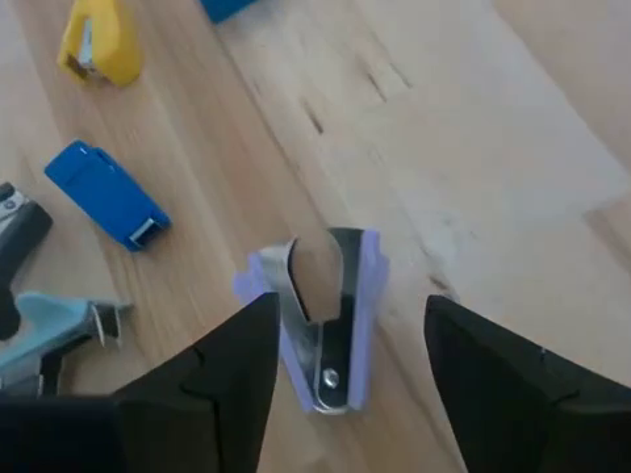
If tape were laid horizontally from the left edge of the picture, which would it reach using less tape, the blue mini stapler or the lilac staple remover? -> the blue mini stapler
If the photo were rotated 90 degrees clockwise, would the blue mini stapler appear above or below the lilac staple remover? -> above
For a loop over y counting up from 0 in top-left-origin pixel coordinates, which is reached first, the lilac staple remover or the blue mini stapler? -> the blue mini stapler
